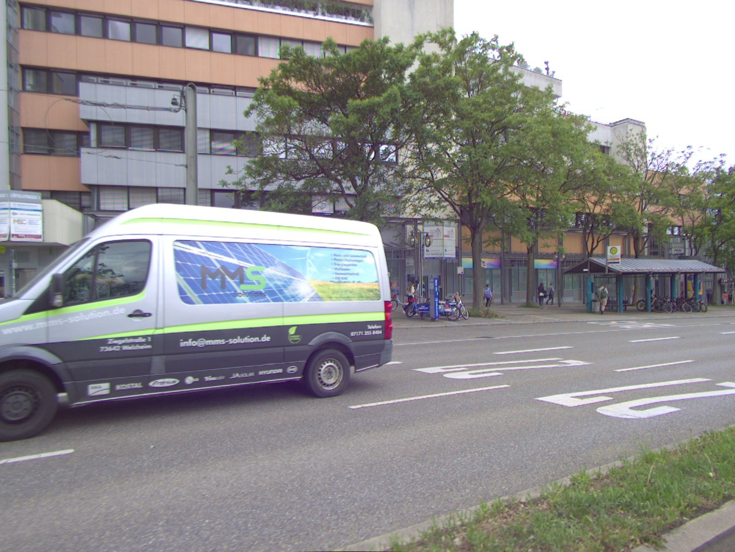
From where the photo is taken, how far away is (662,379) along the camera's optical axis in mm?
7669

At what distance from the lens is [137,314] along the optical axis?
5.16 metres

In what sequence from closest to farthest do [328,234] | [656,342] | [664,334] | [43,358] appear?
1. [43,358]
2. [328,234]
3. [656,342]
4. [664,334]

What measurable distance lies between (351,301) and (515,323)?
14.3 m

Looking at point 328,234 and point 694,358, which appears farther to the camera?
point 694,358

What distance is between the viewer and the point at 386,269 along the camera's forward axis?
7.19 meters

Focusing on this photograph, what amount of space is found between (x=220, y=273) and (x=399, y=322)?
2.93 meters

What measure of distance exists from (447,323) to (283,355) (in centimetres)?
1314

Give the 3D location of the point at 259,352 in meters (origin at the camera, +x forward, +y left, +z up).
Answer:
(5.89, 1.41, -0.96)

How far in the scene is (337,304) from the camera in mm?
6566

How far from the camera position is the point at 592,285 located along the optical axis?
3191 centimetres

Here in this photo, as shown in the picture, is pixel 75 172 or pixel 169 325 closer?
pixel 169 325

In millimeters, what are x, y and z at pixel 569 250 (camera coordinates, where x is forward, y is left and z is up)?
(42373, -18657, 2249)

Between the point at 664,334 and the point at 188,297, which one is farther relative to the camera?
the point at 664,334

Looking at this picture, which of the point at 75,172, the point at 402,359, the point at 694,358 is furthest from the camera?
the point at 75,172

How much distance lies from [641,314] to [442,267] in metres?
12.9

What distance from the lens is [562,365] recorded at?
911 cm

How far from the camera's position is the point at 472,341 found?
13.5m

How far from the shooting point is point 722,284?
49.1 meters

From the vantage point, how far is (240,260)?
593cm

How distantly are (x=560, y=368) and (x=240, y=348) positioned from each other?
6067 millimetres

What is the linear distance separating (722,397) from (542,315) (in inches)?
649

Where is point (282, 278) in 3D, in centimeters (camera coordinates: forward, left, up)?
(623, 118, -4)
